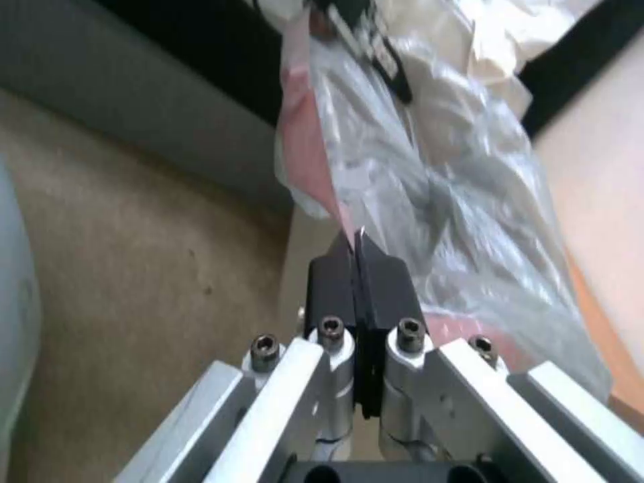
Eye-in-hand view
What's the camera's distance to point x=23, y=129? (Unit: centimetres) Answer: Approximately 55.7 cm.
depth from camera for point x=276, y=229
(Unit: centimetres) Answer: About 78.8 cm from the camera.
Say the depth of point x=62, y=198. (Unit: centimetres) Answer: The camera is 54.4 cm from point x=62, y=198.
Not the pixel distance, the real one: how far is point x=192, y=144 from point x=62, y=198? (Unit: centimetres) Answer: Somewhere around 23.6 cm.
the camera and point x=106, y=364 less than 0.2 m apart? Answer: No
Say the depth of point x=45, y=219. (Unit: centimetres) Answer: 51.5 cm.
